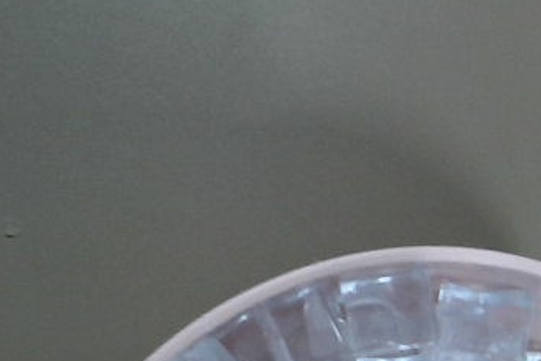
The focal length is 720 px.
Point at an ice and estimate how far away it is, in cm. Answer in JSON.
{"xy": [484, 324], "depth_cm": 20.2}
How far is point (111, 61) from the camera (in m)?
0.256
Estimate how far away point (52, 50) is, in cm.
25.4
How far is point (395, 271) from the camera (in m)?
0.195
